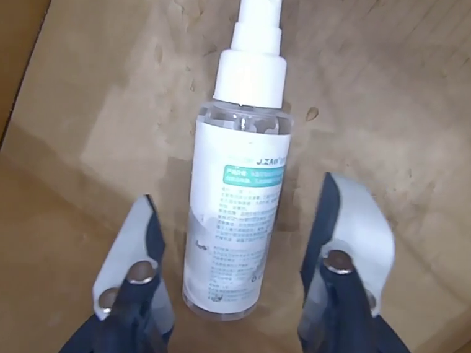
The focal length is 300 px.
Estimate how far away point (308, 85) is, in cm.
13.9
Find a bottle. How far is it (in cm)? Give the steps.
Pixel: (242, 142)
Edges: (195, 140), (286, 155)
Size in pixels = √((286 - 195)² + (155 - 140)²) = 92 px
Physical size ≈ 3.8 cm
Distance from the camera = focal length · physical size / size in pixels = 300 · 3.8 / 92 = 12.4 cm
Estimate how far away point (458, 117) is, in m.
0.135
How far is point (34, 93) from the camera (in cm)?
15.9
